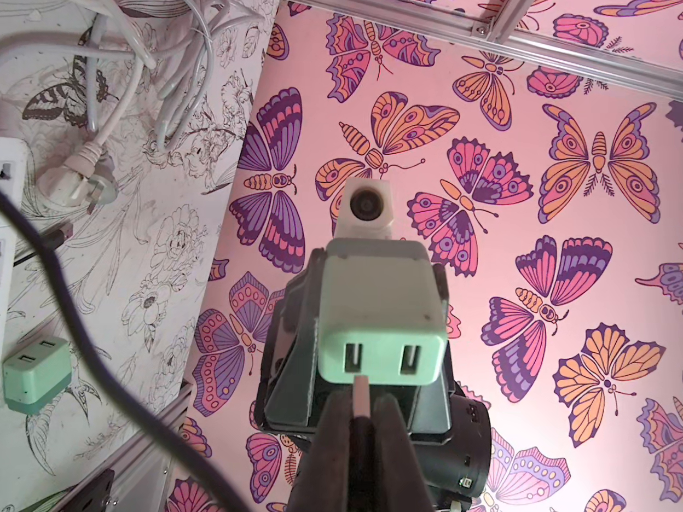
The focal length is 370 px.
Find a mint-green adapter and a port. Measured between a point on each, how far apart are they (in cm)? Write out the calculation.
Mint-green adapter: pixel (36, 372), depth ~ 30.1 cm
Port: pixel (353, 349), depth ~ 11.6 cm
Offset across the image ~ 27.8 cm
Depth offset = 30.1 - 11.6 = 18.5 cm
Total distance = sqrt(offset across the image**2 + depth offset**2) = sqrt(27.8**2 + 18.5**2) = 33.4 cm
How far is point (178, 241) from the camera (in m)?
0.524
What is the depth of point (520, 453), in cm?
66.1
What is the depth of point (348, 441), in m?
0.075
